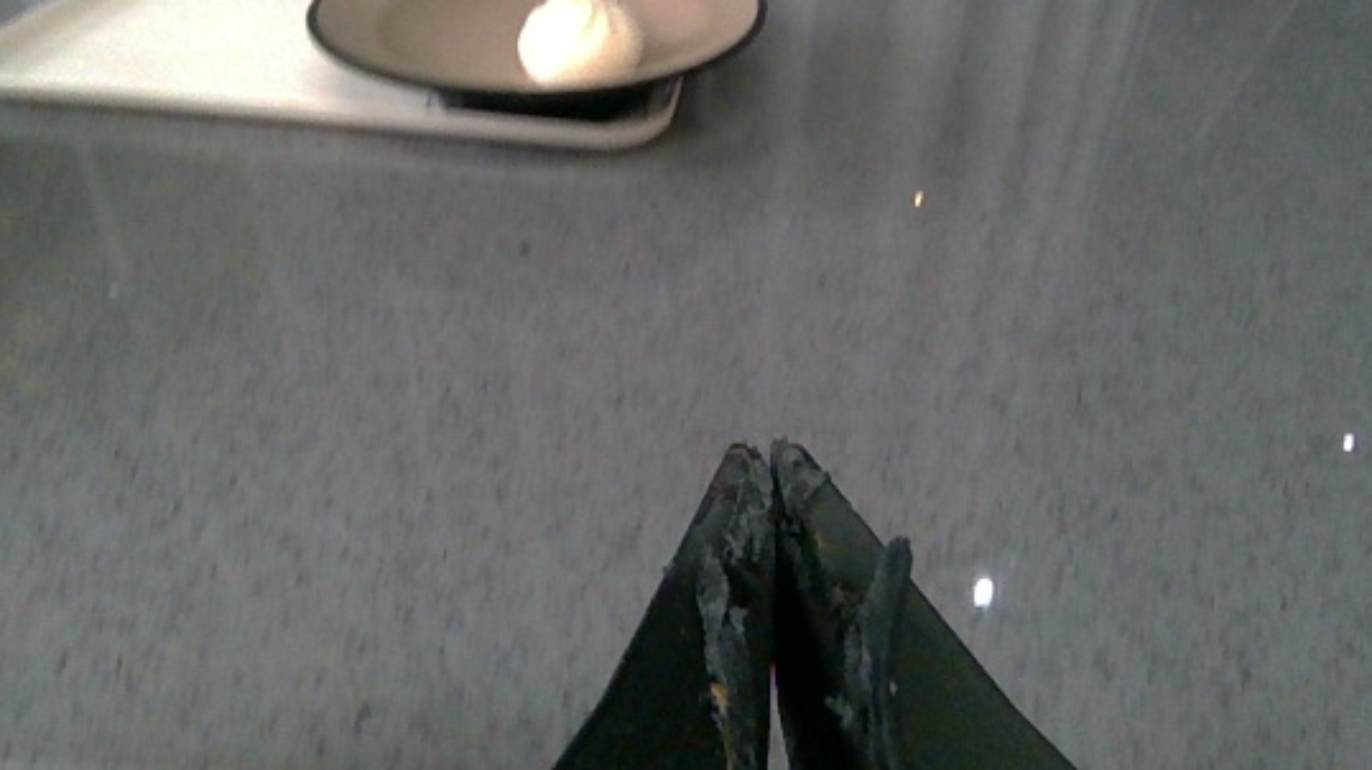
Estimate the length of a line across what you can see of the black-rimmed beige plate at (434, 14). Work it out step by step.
Real size ≈ 21.3 cm
Edges: (309, 21), (758, 21)
Size in pixels = 758 - 309 = 449 px
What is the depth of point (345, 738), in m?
0.234
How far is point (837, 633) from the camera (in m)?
0.072
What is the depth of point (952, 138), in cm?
49.5
